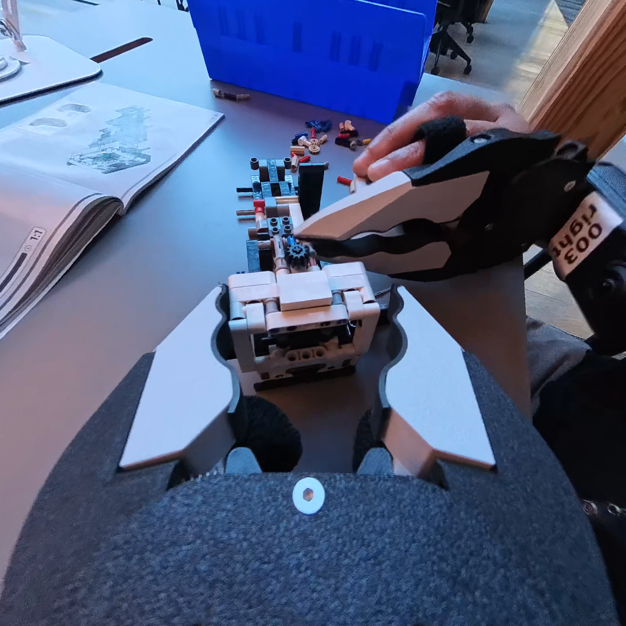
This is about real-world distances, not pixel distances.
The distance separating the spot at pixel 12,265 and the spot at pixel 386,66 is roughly 16 inches.
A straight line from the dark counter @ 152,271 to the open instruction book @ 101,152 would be 7 inches long.
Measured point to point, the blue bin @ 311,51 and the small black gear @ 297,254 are 13 inches apart.
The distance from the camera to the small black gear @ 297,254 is 5 inches.
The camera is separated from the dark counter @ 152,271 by 8 inches.
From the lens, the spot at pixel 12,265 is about 7 inches away.
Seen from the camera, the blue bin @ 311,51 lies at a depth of 12 inches.
